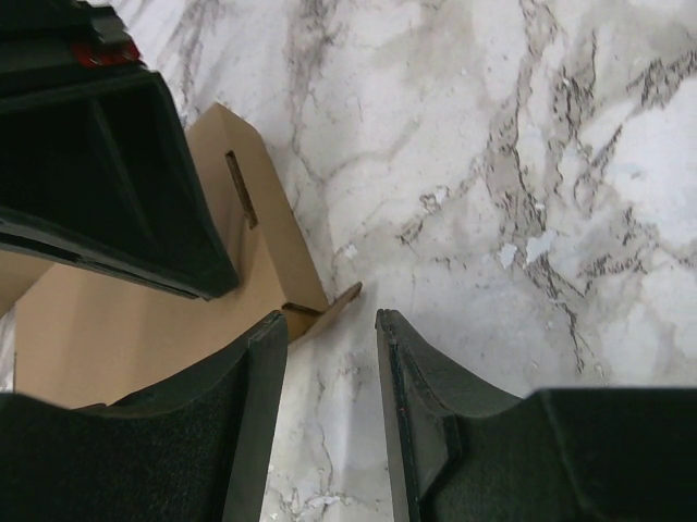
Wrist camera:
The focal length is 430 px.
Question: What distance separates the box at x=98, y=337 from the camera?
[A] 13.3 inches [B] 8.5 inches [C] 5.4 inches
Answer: B

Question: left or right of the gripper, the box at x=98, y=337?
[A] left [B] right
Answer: A

